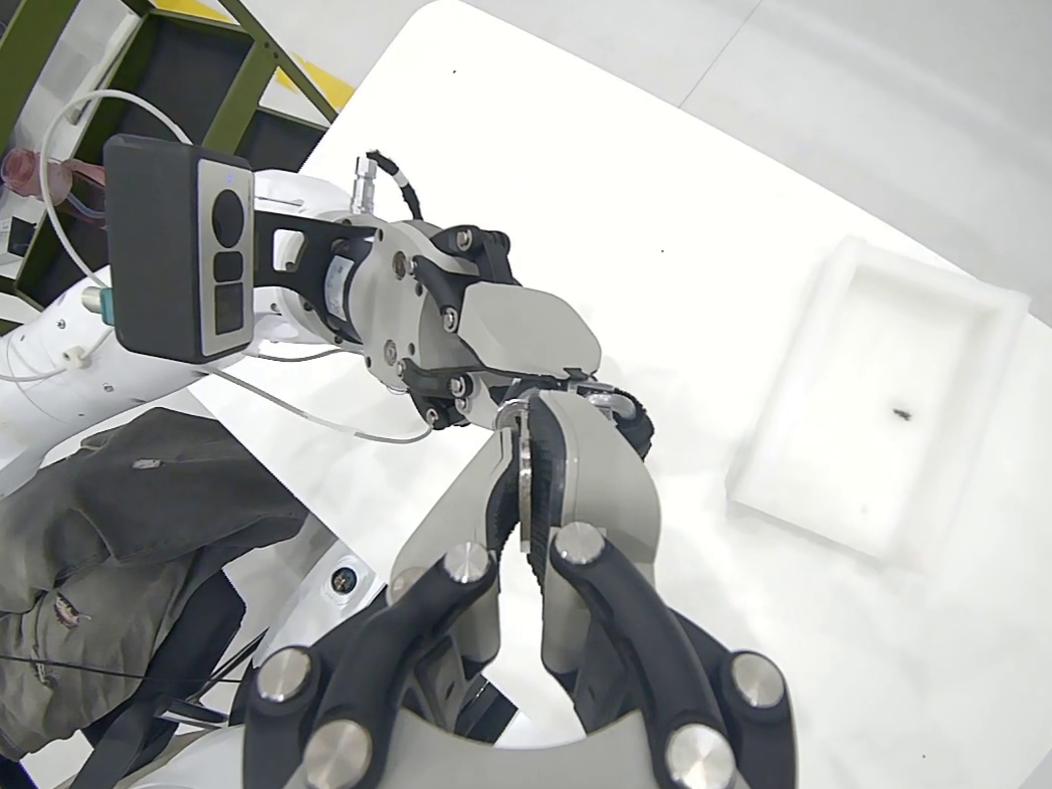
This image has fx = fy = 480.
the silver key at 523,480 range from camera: 11.1 cm
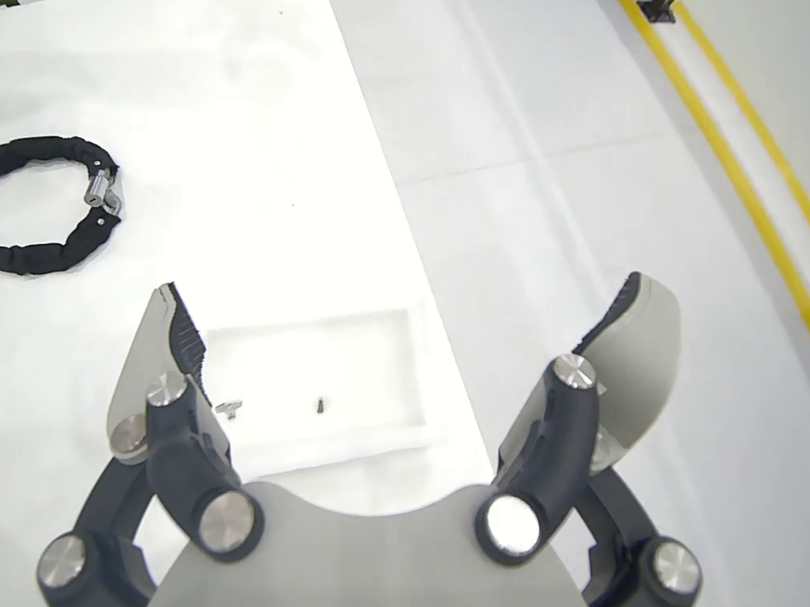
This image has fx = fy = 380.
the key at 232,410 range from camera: 39.1 cm
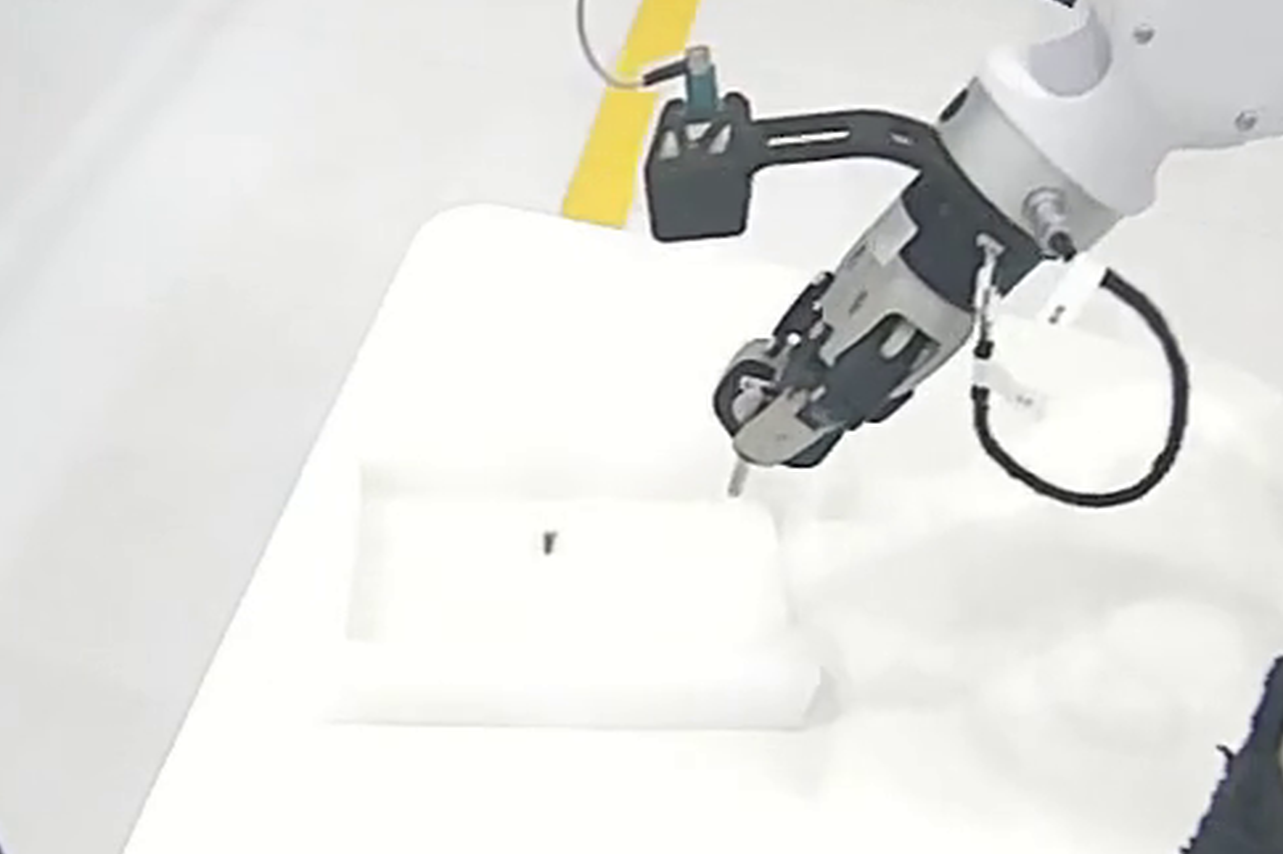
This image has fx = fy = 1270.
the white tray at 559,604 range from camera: 67.4 cm
